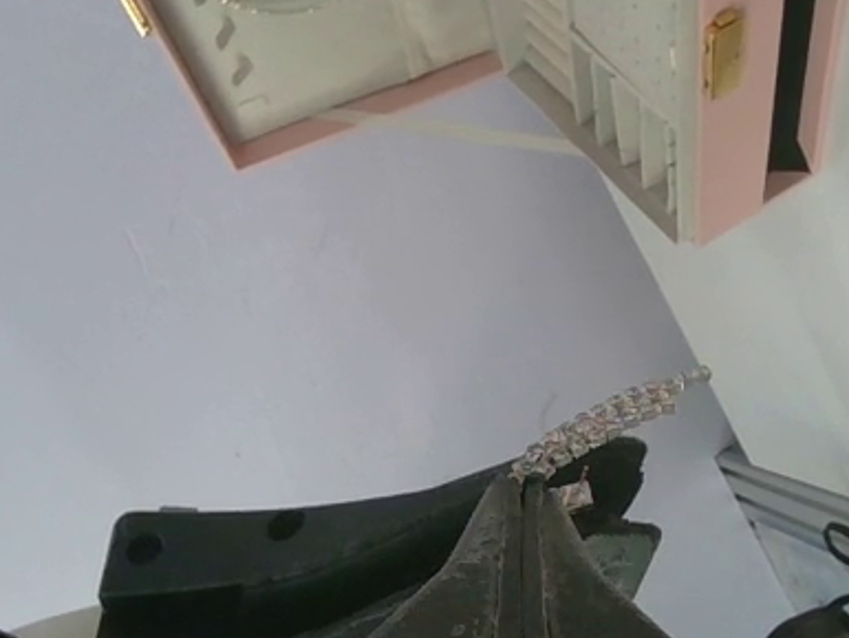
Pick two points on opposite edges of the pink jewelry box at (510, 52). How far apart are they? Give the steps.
Real span ≈ 32.4 cm
Opposite edges: (168, 52), (836, 52)
Span in pixels = 836 - 168 = 668 px
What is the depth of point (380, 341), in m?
0.763
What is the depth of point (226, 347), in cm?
73.1
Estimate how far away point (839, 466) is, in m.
0.645
